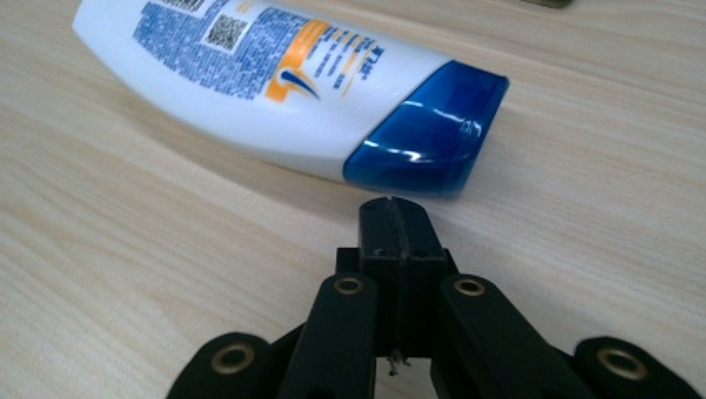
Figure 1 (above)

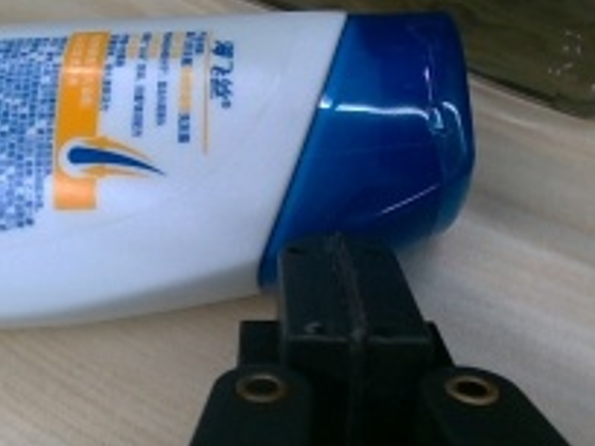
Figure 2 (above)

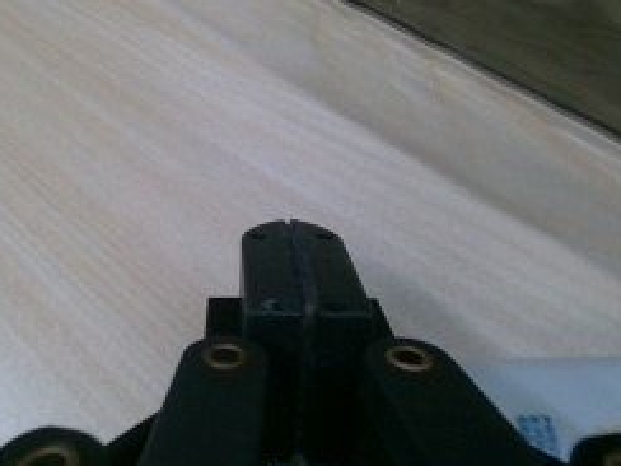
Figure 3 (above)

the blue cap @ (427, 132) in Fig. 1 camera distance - 10.9 centimetres
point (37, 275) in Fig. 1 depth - 13.6 centimetres
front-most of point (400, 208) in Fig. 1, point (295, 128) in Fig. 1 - Point (400, 208) in Fig. 1
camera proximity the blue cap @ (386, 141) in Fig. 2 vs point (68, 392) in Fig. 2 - The blue cap @ (386, 141) in Fig. 2
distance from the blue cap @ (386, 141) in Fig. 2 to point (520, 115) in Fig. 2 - 7.0 centimetres
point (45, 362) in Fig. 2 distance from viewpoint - 12.6 centimetres
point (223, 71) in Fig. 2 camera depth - 11.2 centimetres
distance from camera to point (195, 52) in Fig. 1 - 12.7 centimetres
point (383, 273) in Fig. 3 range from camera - 13.7 centimetres
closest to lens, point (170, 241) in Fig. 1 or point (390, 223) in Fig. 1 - Point (390, 223) in Fig. 1
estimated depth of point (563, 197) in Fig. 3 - 14.4 centimetres
